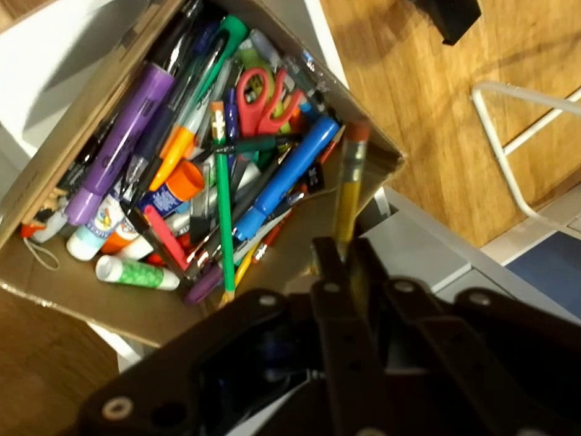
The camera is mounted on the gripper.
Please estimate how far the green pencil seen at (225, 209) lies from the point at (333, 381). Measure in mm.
276 mm
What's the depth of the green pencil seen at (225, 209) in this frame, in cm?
35.1 cm
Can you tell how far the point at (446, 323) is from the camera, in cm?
10.6 cm
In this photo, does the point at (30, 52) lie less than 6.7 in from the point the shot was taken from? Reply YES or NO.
NO
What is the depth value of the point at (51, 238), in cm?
33.5 cm
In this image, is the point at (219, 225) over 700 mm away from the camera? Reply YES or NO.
NO
